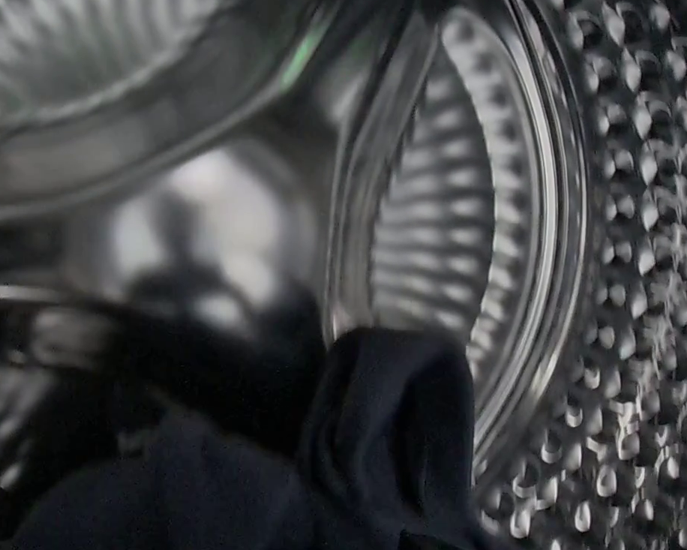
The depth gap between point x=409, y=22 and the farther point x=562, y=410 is 3.0 inches.
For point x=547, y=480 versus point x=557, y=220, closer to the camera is point x=547, y=480.
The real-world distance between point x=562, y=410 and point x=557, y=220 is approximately 4.9 inches.
